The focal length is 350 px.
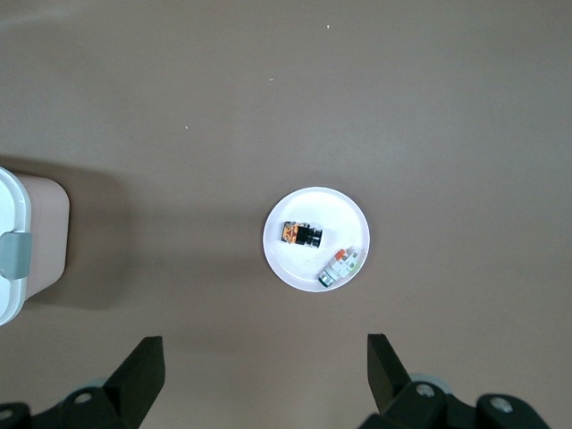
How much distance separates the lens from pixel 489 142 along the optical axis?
23.46 inches

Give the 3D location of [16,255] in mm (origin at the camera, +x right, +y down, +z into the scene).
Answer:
(-373, 54, 471)

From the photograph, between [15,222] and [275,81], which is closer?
[15,222]

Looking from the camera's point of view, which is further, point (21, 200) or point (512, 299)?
point (512, 299)

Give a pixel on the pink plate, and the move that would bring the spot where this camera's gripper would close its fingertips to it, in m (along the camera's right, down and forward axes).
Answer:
(308, 208), offset (0.048, -0.073, 0.447)

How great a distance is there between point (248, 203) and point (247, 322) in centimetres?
22.0

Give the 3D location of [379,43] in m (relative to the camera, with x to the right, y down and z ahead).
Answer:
(0.155, -0.292, 0.581)

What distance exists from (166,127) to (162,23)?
6.83 inches

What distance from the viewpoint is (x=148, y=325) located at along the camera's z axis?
25.28 inches

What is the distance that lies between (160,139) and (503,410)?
0.614 meters

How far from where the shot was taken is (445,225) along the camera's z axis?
61.3cm

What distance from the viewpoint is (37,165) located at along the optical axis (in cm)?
61.3

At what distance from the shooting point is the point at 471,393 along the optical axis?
0.647m

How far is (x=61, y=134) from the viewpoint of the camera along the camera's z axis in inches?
23.87

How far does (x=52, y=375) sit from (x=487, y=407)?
0.797 metres

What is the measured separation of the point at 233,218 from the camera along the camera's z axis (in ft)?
2.029

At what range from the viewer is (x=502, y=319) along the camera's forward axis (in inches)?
24.81
